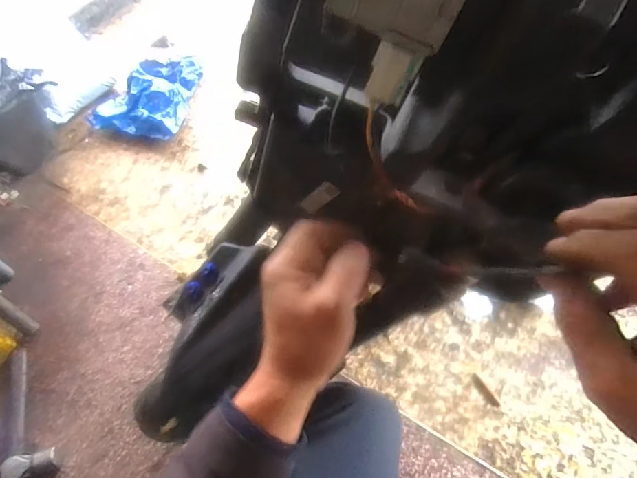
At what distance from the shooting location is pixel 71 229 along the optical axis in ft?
3.256

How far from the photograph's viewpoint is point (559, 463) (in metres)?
0.788

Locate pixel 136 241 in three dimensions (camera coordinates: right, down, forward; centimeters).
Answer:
(-45.5, 0.7, 98.7)

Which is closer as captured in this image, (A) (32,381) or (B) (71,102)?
(A) (32,381)

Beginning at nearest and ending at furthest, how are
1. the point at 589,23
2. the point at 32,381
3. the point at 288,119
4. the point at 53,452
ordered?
the point at 589,23
the point at 288,119
the point at 53,452
the point at 32,381

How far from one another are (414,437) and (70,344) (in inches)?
28.97

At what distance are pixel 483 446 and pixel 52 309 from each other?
940 mm

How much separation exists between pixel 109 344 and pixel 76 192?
46.2cm

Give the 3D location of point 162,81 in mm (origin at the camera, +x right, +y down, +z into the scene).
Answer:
(-477, -477, 1229)

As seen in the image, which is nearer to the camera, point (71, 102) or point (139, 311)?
point (139, 311)

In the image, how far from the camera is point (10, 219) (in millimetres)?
989

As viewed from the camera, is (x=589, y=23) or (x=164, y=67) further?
(x=164, y=67)

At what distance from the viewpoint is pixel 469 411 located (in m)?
0.821

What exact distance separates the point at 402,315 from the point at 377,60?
1.034 feet

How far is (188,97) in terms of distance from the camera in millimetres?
1251

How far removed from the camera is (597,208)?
8.00 inches

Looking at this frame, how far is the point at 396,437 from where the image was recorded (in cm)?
54.4

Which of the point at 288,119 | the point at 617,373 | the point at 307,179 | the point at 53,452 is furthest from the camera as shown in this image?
the point at 53,452

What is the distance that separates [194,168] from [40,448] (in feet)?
2.429

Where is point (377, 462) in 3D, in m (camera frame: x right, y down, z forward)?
(0.070, 0.274, 0.496)

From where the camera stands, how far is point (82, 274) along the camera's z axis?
923 millimetres

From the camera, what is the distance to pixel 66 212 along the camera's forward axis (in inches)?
40.15

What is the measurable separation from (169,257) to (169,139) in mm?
388
